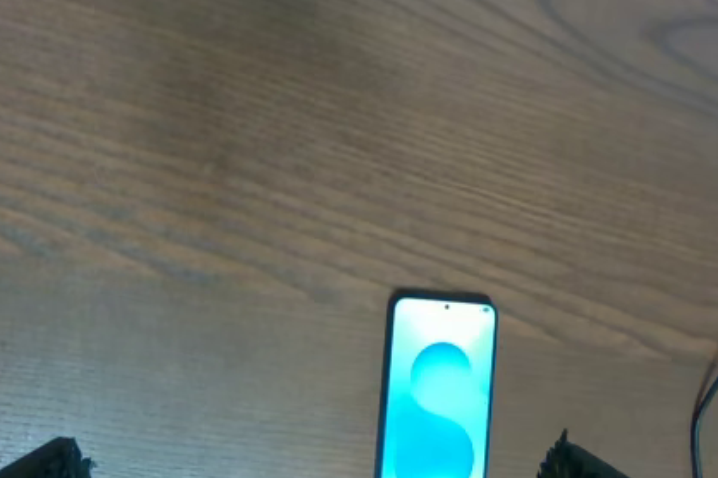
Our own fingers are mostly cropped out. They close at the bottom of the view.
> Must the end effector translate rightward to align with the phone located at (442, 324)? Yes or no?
Yes.
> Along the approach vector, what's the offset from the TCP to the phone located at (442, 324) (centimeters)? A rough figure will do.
Roughly 23 centimeters.
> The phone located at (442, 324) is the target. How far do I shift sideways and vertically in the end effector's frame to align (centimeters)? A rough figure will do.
8 centimeters to the right and 11 centimeters down.
